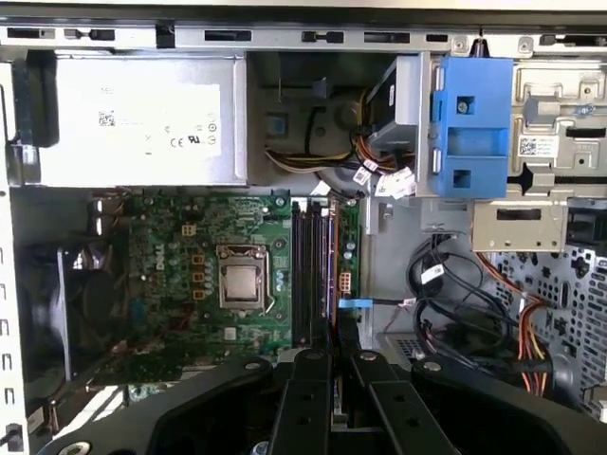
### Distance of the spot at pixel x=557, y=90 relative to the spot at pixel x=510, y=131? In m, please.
0.038 meters

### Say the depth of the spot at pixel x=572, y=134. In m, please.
0.230 meters

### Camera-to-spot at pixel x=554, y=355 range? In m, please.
0.304 meters

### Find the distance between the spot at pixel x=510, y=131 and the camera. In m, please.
0.229 meters

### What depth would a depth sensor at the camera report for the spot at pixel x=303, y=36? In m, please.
0.216 meters

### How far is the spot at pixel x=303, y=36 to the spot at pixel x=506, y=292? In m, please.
0.318 meters

